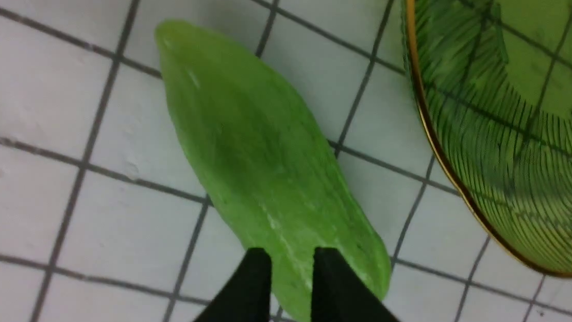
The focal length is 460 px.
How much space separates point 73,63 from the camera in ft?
0.53

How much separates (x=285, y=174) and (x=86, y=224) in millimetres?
79

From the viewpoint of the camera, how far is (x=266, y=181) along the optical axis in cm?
15.0

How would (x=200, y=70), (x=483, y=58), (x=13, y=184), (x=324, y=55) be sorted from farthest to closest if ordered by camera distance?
(x=483, y=58)
(x=324, y=55)
(x=13, y=184)
(x=200, y=70)

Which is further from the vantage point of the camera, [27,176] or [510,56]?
[510,56]

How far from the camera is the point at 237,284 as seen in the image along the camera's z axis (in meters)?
0.09

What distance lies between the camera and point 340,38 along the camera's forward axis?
195 millimetres

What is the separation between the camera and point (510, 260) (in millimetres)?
248

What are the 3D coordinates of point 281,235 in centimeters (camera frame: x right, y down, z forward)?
(-0.1, 2.5, 15.5)

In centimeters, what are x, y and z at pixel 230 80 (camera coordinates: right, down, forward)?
(-1.7, -2.5, 14.2)

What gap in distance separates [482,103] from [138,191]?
16.1 centimetres

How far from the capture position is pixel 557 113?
241mm

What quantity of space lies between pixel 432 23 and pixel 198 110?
120mm

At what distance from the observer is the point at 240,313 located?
0.08m

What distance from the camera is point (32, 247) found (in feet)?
0.55

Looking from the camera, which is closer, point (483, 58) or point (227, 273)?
point (227, 273)

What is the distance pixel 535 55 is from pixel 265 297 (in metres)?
0.20

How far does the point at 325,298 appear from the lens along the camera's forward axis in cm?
9.4

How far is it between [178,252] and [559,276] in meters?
0.16

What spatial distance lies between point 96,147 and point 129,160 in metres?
0.01

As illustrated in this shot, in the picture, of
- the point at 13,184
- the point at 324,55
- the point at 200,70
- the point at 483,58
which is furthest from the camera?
the point at 483,58

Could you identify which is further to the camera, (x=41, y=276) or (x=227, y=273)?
(x=227, y=273)

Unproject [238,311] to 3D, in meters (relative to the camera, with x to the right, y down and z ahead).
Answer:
(-0.008, 0.027, 0.083)
